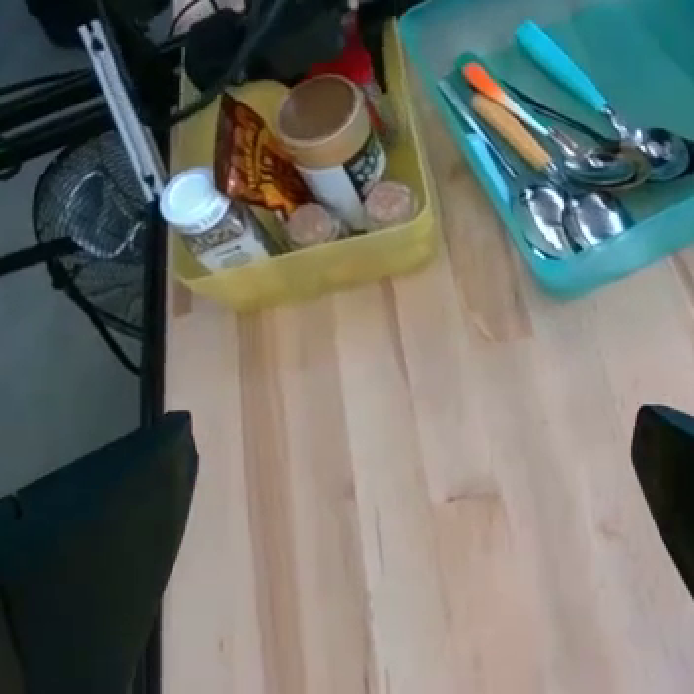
how wide the tan-lidded container at (324,129) is (millimetres)? Answer: 54 mm
Estimate depth: the tan-lidded container at (324,129). [millimetres] Answer: 410 mm
Along whichever side is longest, how long is the tan-lidded container at (324,129) (millimetres)? Answer: 82 mm
Now find how far the brown packet at (253,170) is from the yellow bin at (306,273). [millimetres] Answer: 77 mm
